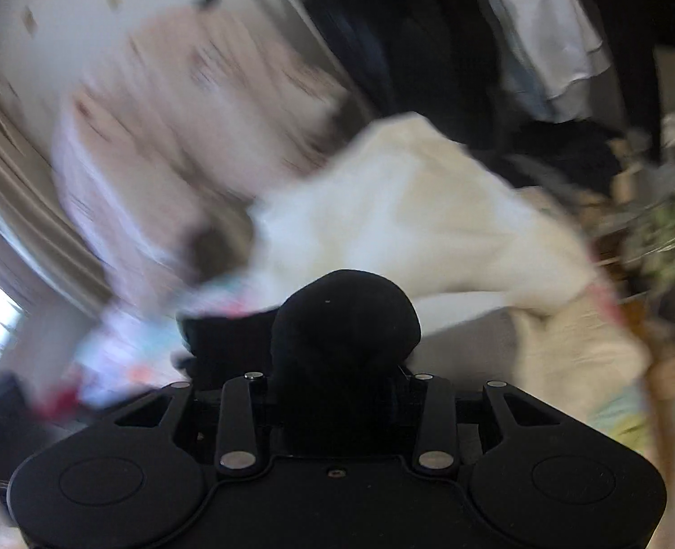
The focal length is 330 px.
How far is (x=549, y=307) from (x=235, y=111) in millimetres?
574

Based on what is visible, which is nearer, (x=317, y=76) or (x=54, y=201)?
(x=317, y=76)

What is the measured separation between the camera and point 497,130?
1.917 ft

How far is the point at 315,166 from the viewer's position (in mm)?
607

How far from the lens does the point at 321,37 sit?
1.791ft

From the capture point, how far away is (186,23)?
0.48m

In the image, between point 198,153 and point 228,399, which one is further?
point 198,153

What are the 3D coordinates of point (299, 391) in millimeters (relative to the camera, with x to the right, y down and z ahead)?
(-12, 37, 102)

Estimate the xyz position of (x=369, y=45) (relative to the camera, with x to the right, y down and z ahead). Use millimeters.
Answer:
(57, -408, 497)

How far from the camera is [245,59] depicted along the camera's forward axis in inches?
20.63

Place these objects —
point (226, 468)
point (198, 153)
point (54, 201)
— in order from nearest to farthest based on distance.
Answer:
point (226, 468)
point (198, 153)
point (54, 201)

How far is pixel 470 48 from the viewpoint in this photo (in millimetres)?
461

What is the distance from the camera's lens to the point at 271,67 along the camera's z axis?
539mm

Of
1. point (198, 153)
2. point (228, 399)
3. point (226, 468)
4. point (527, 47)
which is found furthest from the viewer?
point (198, 153)

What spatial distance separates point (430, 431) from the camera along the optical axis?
0.212 ft

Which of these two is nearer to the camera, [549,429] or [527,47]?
[549,429]

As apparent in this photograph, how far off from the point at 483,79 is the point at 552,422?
2.076 feet

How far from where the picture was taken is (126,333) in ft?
2.42

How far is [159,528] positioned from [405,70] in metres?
0.63

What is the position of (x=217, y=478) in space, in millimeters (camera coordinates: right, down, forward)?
(-22, 37, 50)

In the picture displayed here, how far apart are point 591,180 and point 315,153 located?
26.38 inches

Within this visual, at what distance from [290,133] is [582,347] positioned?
559 millimetres

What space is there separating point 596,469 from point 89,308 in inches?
60.54
